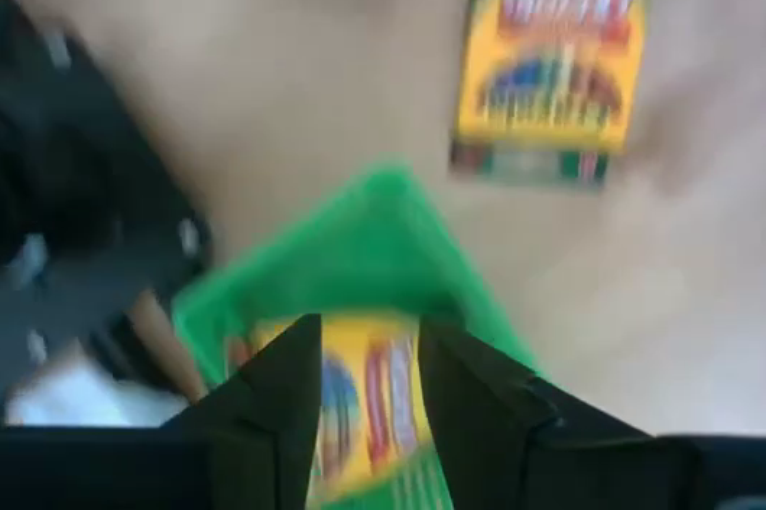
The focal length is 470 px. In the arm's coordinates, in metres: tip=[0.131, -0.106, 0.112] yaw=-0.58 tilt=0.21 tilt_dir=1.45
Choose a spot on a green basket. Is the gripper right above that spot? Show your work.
Green basket: pixel (370, 256)
Where the gripper would land: (370, 256)
Offset right in the image ~ 0.001 m
Offset up in the image ~ 0.001 m
Image right, in the arm's axes = (cos(yaw), sin(yaw)) = (cos(-0.58), sin(-0.58)) = (0.836, -0.548)
Image up, in the arm's axes = (-sin(yaw), cos(yaw)) = (0.548, 0.836)
Move = offset right * image right + offset up * image up = 0.001 * (0.836, -0.548) + 0.001 * (0.548, 0.836) = (0.001, 0.000) m
Target = tip + move = (0.131, -0.106) + (0.001, 0.000) = (0.132, -0.106) m
Length of the move = sqrt(0.001**2 + 0.000**2) = 0.001 m
Lined up (within 0.02 m)? 0.001 < 0.02, so yes
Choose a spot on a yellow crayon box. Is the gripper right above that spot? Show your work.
Yellow crayon box: pixel (554, 48)
Where the gripper would land: (370, 256)
Offset right in the image ~ 0.076 m
Offset up in the image ~ 0.092 m
Image right, in the arm's axes = (cos(yaw), sin(yaw)) = (cos(-0.58), sin(-0.58)) = (0.836, -0.548)
Image up, in the arm's axes = (-sin(yaw), cos(yaw)) = (0.548, 0.836)
Move = offset right * image right + offset up * image up = 0.076 * (0.836, -0.548) + 0.092 * (0.548, 0.836) = (0.114, 0.035) m
Target = tip + move = (0.131, -0.106) + (0.114, 0.035) = (0.245, -0.071) m
Length of the move = sqrt(0.114**2 + 0.035**2) = 0.119 m
Lined up (within 0.02 m)? 0.119 >= 0.02, so no
